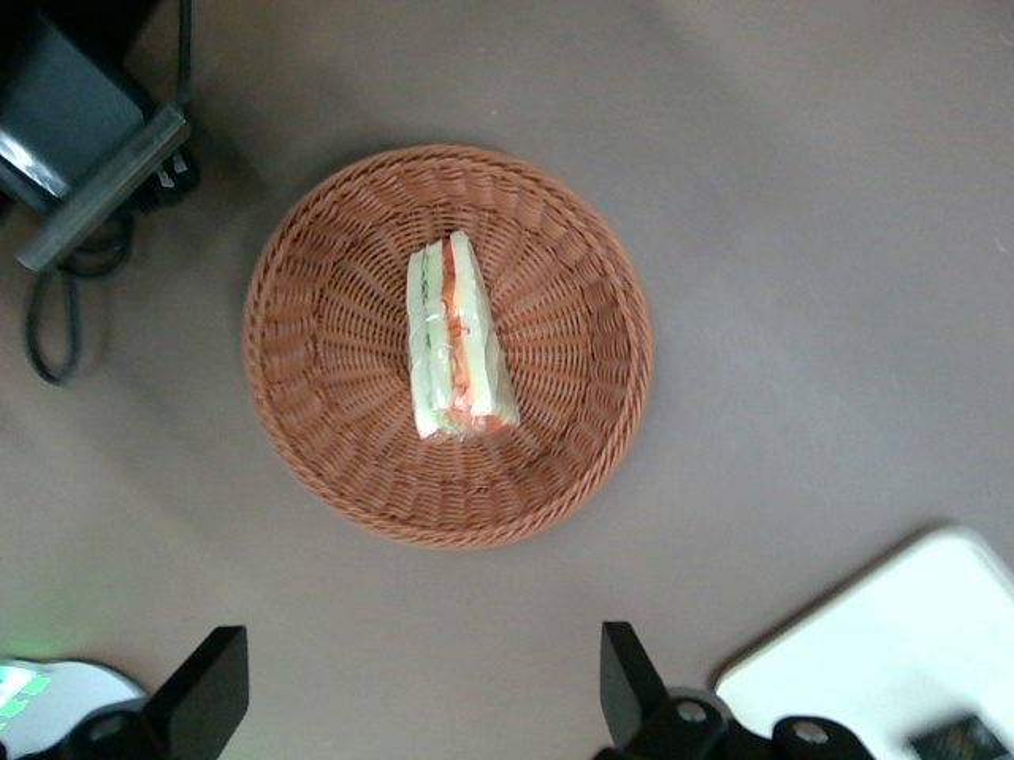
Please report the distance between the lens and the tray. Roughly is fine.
0.53 m
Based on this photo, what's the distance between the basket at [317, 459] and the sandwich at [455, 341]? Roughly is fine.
0.16 m
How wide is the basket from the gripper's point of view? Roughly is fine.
0.29 m
